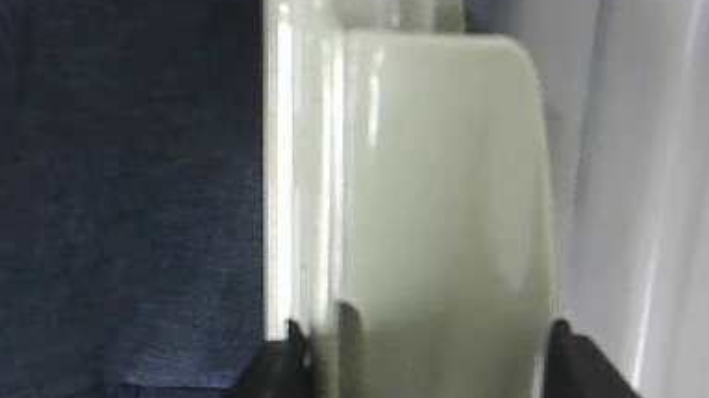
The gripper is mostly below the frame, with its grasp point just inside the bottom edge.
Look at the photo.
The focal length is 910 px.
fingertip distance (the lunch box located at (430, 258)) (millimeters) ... 27
